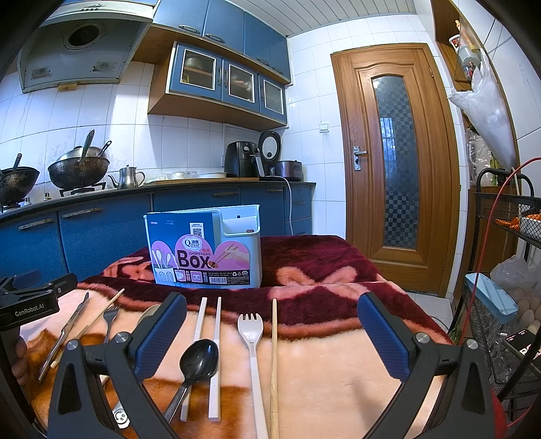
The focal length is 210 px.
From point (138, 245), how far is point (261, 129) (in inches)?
59.73

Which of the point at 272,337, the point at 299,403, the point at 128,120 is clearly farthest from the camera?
the point at 128,120

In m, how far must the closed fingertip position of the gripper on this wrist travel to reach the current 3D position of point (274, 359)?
0.072

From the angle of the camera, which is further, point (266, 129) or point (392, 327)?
point (266, 129)

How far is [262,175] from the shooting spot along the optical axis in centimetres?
128.8

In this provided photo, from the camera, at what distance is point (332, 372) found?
13.1 cm

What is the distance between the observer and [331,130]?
1.422m

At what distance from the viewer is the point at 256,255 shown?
300mm

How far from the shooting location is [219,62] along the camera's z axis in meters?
0.989

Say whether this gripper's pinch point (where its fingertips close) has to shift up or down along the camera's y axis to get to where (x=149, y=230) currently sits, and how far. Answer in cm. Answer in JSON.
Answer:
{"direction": "up", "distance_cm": 4.3}

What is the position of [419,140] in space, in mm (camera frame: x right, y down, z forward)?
(1005, -640, 1032)

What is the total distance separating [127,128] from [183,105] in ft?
1.221

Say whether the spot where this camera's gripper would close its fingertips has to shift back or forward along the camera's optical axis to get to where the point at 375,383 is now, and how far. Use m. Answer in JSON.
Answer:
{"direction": "back", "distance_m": 0.020}

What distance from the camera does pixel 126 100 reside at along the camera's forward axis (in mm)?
844

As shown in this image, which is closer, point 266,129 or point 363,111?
point 363,111

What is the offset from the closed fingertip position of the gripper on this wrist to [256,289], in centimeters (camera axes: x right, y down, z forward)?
(-2.2, 4.2, 15.8)

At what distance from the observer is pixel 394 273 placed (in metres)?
1.319

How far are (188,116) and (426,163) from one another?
65.89 inches

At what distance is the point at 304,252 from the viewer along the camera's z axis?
454 mm

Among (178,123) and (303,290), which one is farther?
(178,123)

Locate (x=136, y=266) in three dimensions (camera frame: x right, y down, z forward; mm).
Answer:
(-296, 71, 381)

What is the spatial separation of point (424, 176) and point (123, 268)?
1599mm

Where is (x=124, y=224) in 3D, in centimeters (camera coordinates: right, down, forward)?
(-52.2, -3.5, 60.3)

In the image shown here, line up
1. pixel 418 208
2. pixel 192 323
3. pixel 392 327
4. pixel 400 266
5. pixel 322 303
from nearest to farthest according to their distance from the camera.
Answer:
pixel 392 327 → pixel 192 323 → pixel 322 303 → pixel 418 208 → pixel 400 266

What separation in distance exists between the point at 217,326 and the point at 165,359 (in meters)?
0.067

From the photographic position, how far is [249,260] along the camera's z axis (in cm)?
29.5

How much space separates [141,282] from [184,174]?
0.932m
